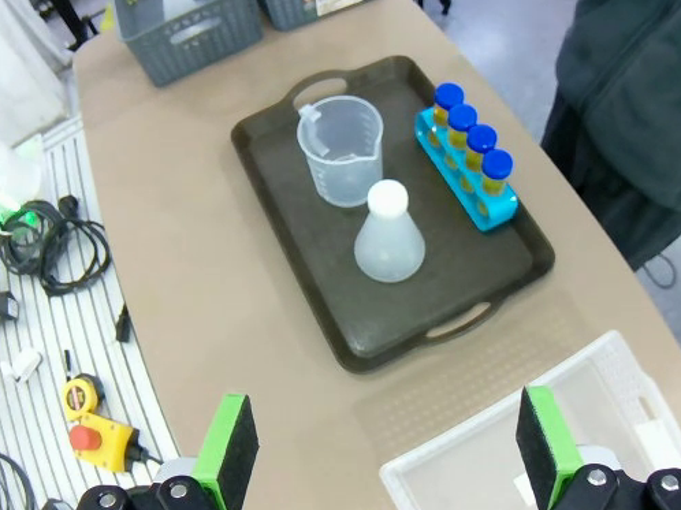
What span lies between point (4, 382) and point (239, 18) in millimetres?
747

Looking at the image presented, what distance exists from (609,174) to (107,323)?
0.838m

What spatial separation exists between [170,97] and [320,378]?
1.669 ft

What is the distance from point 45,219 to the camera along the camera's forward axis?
0.826 meters

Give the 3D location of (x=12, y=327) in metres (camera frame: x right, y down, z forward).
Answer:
(-0.611, 0.130, 0.777)

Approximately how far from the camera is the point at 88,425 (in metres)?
0.639

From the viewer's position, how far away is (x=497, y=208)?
0.551 meters

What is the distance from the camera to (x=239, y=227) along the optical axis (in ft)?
2.111

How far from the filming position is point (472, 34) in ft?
6.353

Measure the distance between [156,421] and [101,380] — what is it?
123mm

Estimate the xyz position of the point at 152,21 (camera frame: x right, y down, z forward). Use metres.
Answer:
(-0.364, -0.441, 0.828)

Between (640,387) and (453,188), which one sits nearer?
(640,387)

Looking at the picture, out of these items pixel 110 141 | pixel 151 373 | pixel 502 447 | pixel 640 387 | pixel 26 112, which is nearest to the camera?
pixel 640 387

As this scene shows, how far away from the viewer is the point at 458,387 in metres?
0.534

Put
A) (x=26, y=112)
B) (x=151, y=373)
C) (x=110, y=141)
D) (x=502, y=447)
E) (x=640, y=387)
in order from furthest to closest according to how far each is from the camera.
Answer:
(x=26, y=112), (x=110, y=141), (x=151, y=373), (x=502, y=447), (x=640, y=387)

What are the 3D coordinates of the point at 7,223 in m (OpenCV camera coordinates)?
(-0.632, -0.061, 0.793)

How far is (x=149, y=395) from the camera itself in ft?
2.333

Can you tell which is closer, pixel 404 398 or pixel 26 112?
pixel 404 398

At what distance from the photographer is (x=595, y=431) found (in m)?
0.488

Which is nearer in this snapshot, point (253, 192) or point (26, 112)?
point (253, 192)

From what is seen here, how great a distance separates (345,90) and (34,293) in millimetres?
657

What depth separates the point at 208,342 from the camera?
58.8cm

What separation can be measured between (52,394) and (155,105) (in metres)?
0.510
